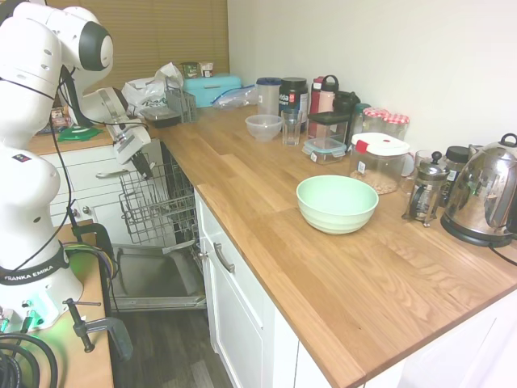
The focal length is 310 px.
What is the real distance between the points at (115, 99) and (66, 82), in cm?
18.1
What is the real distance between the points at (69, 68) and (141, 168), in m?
0.412
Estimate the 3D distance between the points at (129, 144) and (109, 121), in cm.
10.3
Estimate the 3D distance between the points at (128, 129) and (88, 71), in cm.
27.0
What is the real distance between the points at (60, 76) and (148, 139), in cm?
32.1
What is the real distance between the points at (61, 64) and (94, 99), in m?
0.178
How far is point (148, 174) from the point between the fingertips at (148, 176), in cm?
1.3
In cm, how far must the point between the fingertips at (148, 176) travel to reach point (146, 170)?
2.4
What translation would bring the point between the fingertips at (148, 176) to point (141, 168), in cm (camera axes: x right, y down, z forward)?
-1.9, -2.9, -1.4
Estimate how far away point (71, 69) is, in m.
0.842
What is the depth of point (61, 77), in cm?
86.5
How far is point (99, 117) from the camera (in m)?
1.046
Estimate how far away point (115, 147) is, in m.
1.199
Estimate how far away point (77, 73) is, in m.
0.855
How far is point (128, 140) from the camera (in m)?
1.145
